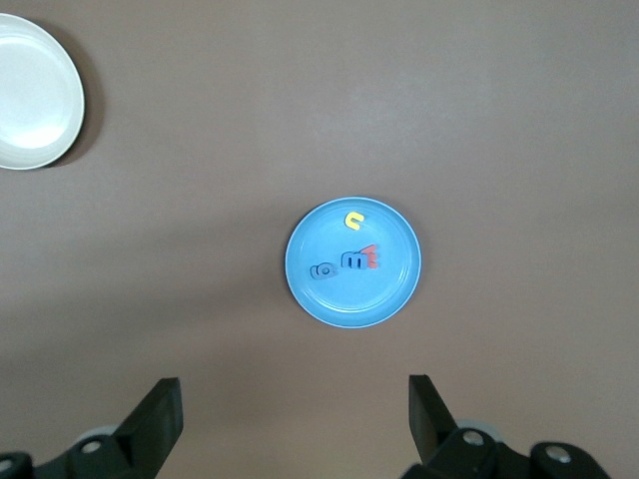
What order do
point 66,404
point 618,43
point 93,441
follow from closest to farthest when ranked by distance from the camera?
point 93,441 < point 618,43 < point 66,404

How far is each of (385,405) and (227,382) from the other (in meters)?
0.262

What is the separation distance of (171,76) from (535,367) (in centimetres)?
71.2

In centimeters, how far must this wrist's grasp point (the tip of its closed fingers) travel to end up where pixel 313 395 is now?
50.4

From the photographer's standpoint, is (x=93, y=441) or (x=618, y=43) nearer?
(x=93, y=441)

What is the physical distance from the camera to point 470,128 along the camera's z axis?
0.551 m

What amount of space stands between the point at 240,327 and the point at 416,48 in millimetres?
485

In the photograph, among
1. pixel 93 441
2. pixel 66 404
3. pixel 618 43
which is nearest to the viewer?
pixel 93 441

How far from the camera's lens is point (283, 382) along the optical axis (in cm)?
62.5

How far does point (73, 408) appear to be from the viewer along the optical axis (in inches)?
24.89

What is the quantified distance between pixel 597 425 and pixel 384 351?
387 millimetres

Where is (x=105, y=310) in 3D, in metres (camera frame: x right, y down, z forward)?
(-0.338, 0.109, 0.600)

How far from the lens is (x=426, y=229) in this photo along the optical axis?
1.895 feet

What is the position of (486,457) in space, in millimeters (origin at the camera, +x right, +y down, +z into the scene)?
(42, 54, 96)

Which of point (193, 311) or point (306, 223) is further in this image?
point (193, 311)

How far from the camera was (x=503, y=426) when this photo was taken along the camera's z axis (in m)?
0.642

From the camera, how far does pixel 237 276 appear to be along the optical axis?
1.937ft

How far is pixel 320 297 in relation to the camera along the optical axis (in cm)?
59.1

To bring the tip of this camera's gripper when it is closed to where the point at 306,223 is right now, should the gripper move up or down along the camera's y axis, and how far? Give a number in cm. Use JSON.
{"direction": "up", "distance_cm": 8.6}

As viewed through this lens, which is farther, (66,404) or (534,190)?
(66,404)

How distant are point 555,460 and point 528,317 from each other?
583 mm

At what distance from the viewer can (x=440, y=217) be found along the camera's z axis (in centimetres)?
57.4

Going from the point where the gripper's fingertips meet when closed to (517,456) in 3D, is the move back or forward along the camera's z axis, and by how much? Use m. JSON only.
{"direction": "back", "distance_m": 0.059}

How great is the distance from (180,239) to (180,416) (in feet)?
1.521

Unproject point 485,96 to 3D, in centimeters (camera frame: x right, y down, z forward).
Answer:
(23.2, -20.5, 54.3)

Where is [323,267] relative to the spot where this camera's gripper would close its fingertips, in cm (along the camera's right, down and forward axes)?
(1.4, -1.9, 41.7)

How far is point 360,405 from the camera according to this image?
0.633 metres
